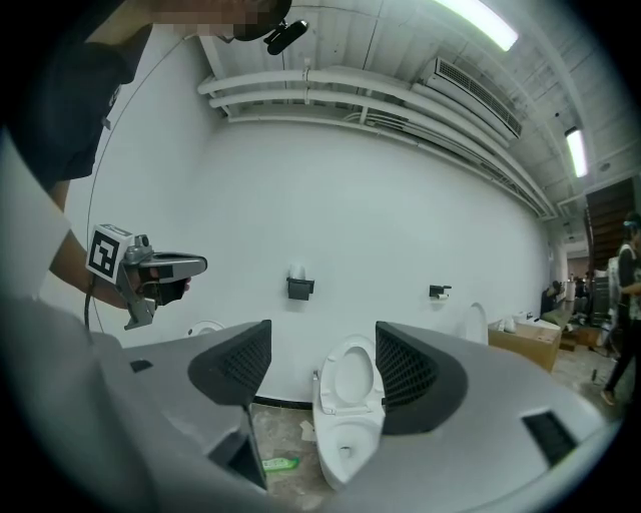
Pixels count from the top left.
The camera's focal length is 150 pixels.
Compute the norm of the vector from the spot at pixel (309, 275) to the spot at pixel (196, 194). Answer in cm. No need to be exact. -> That's roughly 133 centimeters.
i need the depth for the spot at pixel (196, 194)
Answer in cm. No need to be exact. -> That's 115 centimeters.
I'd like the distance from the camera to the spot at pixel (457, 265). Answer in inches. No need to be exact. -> 48 inches from the camera.
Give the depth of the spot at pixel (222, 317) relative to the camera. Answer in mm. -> I'd say 1015 millimeters.
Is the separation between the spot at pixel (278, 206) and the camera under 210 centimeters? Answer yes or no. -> yes
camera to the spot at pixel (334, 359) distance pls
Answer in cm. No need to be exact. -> Close to 76 centimeters.
